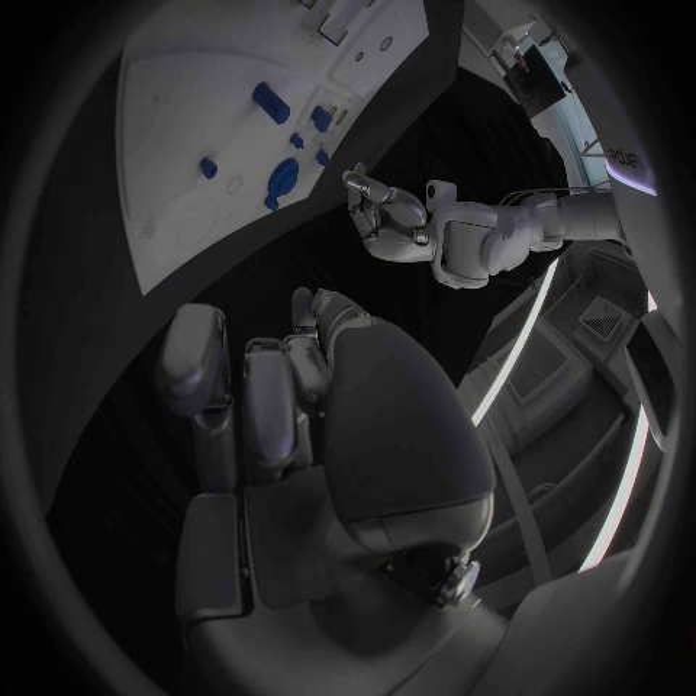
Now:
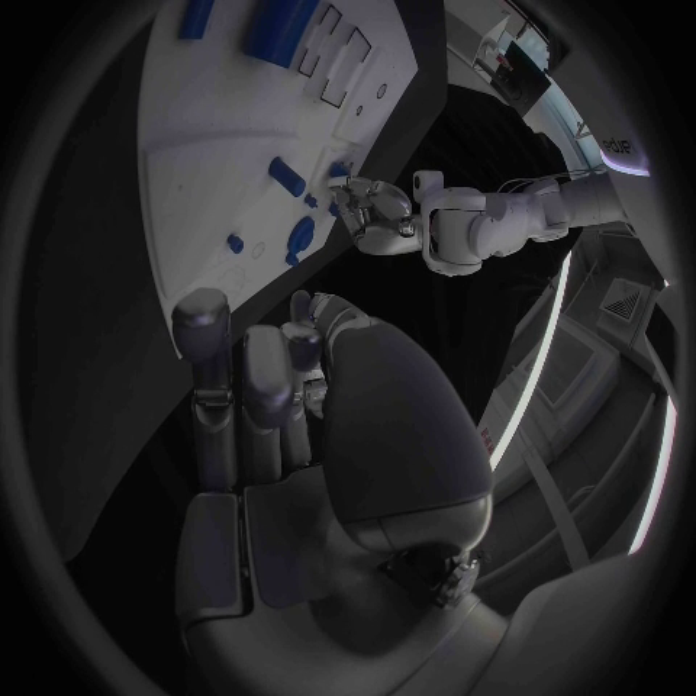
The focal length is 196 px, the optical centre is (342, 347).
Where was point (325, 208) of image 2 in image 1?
[313, 154]
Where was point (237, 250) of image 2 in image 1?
[209, 175]
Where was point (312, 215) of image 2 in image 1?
[297, 157]
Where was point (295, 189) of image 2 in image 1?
[278, 115]
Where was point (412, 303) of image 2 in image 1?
[394, 273]
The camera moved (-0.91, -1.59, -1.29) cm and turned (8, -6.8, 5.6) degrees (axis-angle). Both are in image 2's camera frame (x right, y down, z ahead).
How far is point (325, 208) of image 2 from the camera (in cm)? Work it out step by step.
Match in image 1: (313, 154)
Lens distortion: too large to triangulate
Estimated depth: about 33.1 cm
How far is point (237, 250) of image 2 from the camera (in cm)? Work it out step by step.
Match in image 1: (209, 175)
Lens distortion: too large to triangulate
Estimated depth: about 16.2 cm
